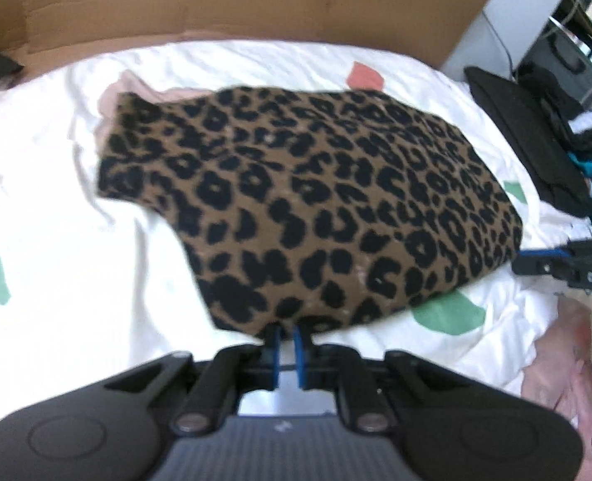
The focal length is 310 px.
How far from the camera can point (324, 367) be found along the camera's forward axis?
8.9cm

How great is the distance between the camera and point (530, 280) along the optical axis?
0.228 metres

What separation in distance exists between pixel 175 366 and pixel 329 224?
0.121m

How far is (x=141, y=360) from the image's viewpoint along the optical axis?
140 mm

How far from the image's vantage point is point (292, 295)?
159 millimetres

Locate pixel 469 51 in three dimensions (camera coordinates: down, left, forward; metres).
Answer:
(-0.346, -0.317, 0.408)

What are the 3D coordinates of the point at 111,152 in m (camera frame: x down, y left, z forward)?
(-0.062, 0.126, 0.176)

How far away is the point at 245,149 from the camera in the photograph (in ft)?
0.625

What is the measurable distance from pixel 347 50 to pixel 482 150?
226 millimetres

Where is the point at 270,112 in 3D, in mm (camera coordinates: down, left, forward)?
(-95, 18, 213)

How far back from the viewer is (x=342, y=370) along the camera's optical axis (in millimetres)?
79

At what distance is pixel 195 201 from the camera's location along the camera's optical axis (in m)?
0.168

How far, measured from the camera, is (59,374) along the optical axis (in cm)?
12.5

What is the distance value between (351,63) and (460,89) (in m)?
0.200

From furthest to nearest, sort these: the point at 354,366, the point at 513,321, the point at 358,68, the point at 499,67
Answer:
1. the point at 499,67
2. the point at 358,68
3. the point at 513,321
4. the point at 354,366

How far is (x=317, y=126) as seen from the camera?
206mm

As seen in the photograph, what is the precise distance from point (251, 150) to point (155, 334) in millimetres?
127

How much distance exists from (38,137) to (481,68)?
0.681m

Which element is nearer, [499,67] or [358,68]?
[358,68]

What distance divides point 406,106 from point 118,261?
0.913 feet

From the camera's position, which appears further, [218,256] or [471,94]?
[471,94]

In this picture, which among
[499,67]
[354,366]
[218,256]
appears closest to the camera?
[354,366]

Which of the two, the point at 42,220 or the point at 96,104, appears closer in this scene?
the point at 42,220
